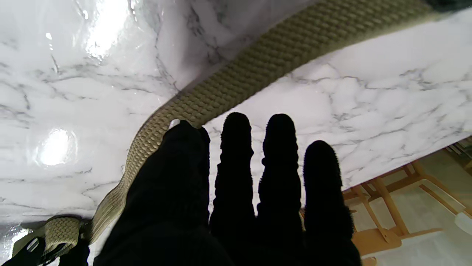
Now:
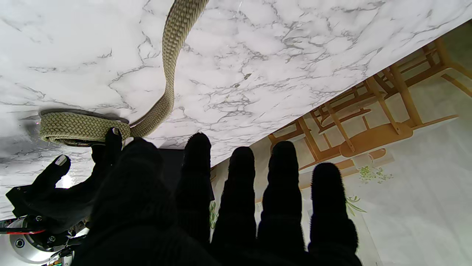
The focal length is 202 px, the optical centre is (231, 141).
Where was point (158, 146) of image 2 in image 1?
hidden
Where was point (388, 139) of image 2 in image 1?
[377, 247]
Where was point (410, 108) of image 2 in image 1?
[395, 215]
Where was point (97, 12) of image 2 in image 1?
[83, 142]
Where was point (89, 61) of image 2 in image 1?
[64, 175]
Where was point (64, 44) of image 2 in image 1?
[39, 163]
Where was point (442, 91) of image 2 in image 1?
[423, 201]
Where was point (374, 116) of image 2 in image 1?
[361, 219]
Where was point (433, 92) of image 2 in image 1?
[414, 201]
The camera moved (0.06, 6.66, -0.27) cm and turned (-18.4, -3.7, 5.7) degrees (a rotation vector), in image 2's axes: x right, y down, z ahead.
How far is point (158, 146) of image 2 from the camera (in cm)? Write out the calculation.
Same point in image 1: hidden, so can't triangulate
Depth by eye ~ 47.3 cm
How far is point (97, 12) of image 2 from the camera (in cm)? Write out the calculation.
Same point in image 1: (83, 142)
Lens distortion: small
Corrected for the turn = (83, 142) rotated by (18.4, 3.7, -5.7) degrees = (95, 91)
Disparity in y = 91 - 12 = 79 px
Pixels from centre = 91 - 141 = -50 px
Depth = (focal length * move down - pixels from centre * move ahead) / disparity = (202 * 6.66 - (-50) * (-0.27)) / 79 = (1345.32 - 13.5) / 79 = 1331.82 / 79 = 16.9 cm
